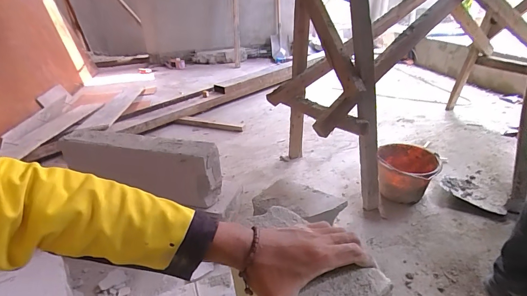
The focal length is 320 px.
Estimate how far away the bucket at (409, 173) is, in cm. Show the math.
Endpoints: (377, 169), (442, 169)
Actual size ~ 24.8 cm
Apparent size = 442 - 377 = 65 px
Distance from the camera = focal length * actual size / apparent size = 320 * 24.8 / 65 = 122.1 cm
